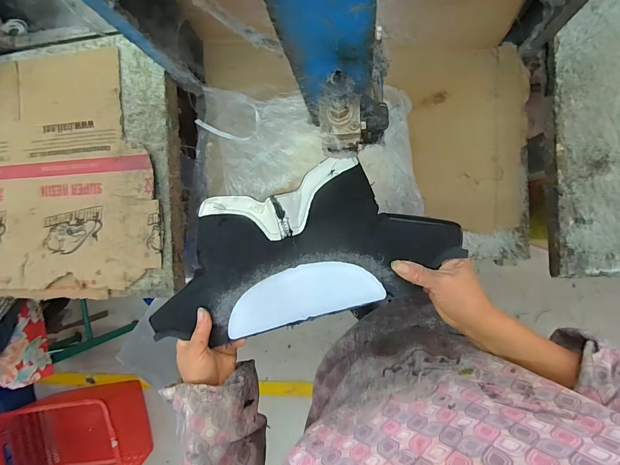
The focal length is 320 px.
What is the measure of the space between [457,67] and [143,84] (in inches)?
23.82

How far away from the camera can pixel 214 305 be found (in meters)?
0.400

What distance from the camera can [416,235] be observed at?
0.358 m

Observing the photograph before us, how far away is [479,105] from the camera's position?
0.608m

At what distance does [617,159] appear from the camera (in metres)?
0.515

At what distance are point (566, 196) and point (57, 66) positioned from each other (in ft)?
3.206

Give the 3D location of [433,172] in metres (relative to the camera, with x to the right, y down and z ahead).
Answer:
(0.246, -0.120, 0.637)

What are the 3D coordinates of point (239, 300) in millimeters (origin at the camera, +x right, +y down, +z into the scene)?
(-88, 84, 394)

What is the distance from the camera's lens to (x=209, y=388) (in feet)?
1.138

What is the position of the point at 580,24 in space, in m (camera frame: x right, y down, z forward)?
(0.439, -0.337, 0.518)

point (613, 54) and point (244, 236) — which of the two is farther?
point (613, 54)

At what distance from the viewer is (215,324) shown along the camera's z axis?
0.397 metres

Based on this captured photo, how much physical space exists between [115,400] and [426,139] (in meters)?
1.424

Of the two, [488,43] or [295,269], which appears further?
[488,43]

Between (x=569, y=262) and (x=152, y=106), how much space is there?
794 mm

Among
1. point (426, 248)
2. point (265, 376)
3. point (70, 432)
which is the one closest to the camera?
point (426, 248)

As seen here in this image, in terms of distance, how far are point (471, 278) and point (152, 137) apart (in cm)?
59.6

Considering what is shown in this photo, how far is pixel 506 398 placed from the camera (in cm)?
26.5

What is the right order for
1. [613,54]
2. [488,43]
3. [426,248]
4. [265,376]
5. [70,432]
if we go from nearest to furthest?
[426,248] < [613,54] < [488,43] < [265,376] < [70,432]

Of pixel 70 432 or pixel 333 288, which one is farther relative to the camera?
pixel 70 432

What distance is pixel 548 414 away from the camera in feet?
0.779

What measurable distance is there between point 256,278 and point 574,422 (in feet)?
1.046

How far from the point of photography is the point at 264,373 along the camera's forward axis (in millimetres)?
1294
